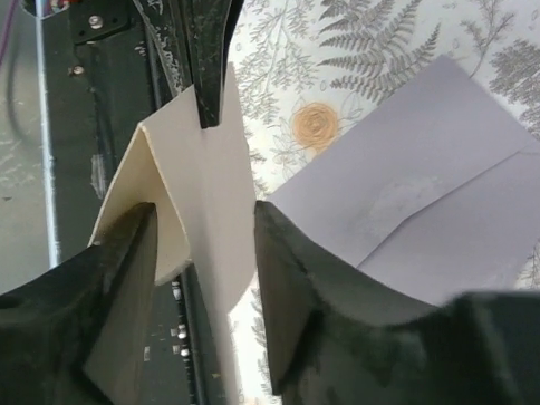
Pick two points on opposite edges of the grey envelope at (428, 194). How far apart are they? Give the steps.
Actual span ≈ 15.6 cm
Endpoints: (355, 126), (515, 275)
Apparent span = √((515 − 355)² + (275 − 126)²) = 219 px
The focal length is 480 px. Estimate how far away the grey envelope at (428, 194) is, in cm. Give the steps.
Distance = focal length × actual span ÷ apparent span = 480 × 15.6 ÷ 219 = 34.2 cm
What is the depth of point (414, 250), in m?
0.362
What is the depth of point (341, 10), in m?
0.426
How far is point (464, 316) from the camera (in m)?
0.035
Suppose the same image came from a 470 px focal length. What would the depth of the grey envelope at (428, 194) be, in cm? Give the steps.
Distance = focal length × actual span ÷ apparent span = 470 × 15.6 ÷ 219 = 33.5 cm
